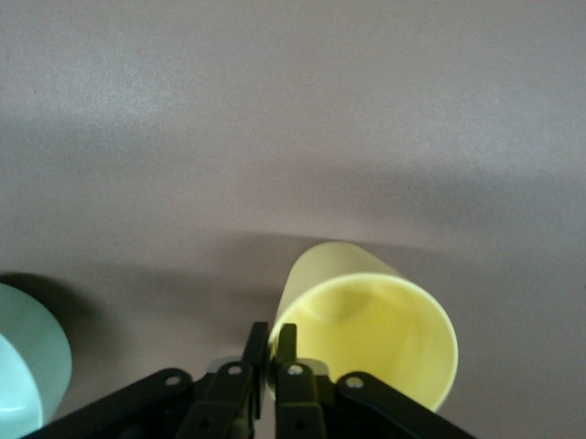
What's the distance from my viewpoint to the bowl at column 27, row 367? Report lengths in millimetres.
Answer:
173mm
Can you tell how far the cup at column 375, row 339 is from the camera? Report lengths in millimetres.
Answer:
196mm
Checking: how far is point column 443, row 409 from my camera right now? Report lengths in millimetres.
Answer:
238mm
Point column 292, row 237: more than 80mm from the lens or not? Write 1 for yes and 0 for no.
Answer:
1
Say the depth of point column 535, row 48. Report lengths in millimetres.
Answer:
190mm
